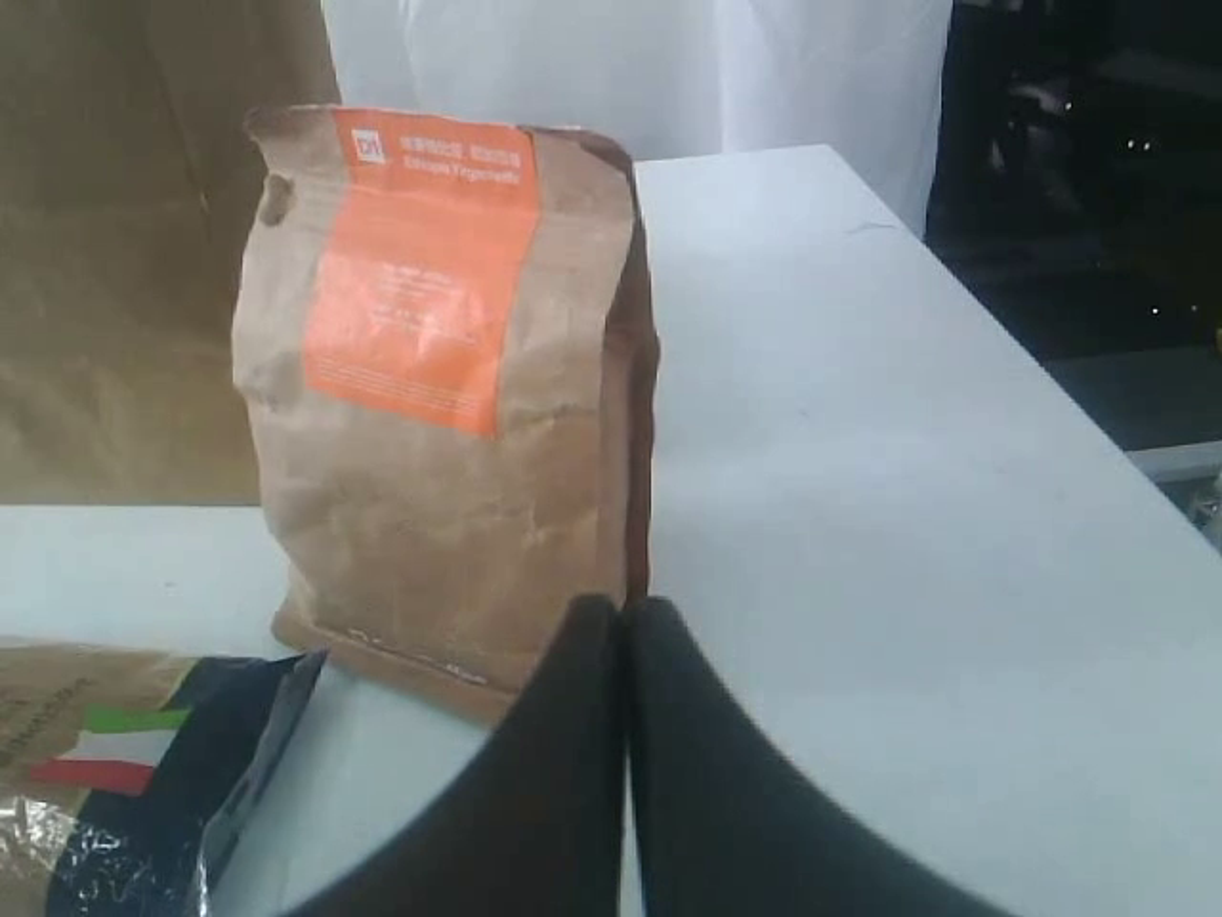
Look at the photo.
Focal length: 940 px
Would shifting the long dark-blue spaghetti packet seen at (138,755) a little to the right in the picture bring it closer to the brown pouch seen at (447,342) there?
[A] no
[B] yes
B
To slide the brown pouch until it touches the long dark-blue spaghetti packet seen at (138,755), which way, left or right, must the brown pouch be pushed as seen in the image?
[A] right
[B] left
B
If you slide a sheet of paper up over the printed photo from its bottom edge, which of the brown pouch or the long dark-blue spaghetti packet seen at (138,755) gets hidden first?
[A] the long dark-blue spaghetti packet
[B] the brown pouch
A
